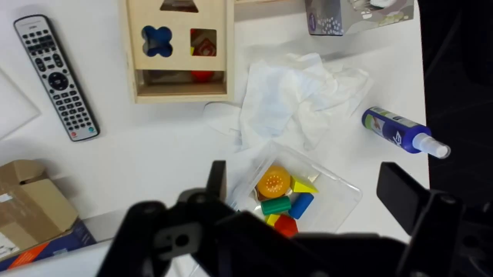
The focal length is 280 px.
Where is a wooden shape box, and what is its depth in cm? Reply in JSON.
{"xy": [176, 86], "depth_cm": 42.5}
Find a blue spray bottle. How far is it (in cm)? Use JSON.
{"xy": [400, 130], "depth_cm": 47.7}
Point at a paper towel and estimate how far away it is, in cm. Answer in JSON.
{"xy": [289, 96], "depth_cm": 51.0}
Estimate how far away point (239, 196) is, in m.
0.589
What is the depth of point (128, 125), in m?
0.522
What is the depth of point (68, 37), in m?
0.457
